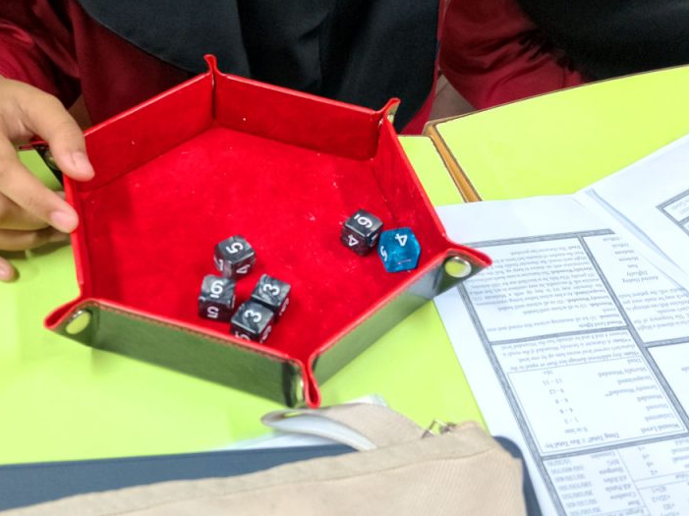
### Guess how far the dark blue notebook at <85, 478> is from the lens. Answer in inches.
13.7

### How much distance separates the camera from the red hexagonal dice tray at <259, 200>? Answer in inches.
16.9

### What's the distance from my viewpoint to pixel <589, 350>? Answer in inches.
16.0

### Which one is closer up, pixel <511, 389> or pixel <311, 6>?
pixel <511, 389>

### What's the distance from my viewpoint to pixel <385, 54>? Answer in inches.
21.2

### I'm wondering how far pixel <385, 54> is from the dark blue notebook at <85, 478>. Answer in inches.
12.9

